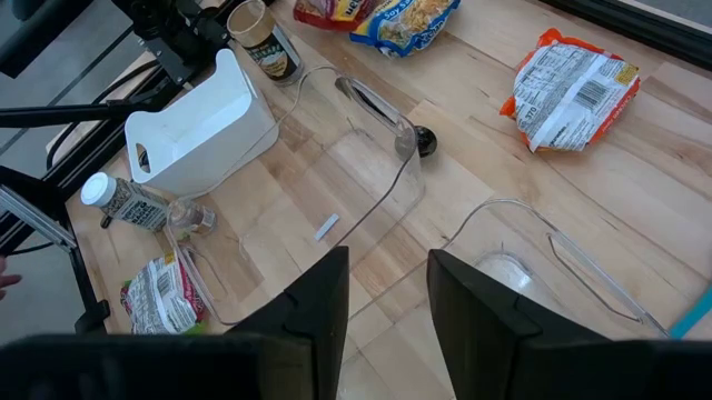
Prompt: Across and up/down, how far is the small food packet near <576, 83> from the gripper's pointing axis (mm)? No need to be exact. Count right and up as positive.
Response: (209, 41)

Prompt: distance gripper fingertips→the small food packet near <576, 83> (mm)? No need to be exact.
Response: 354

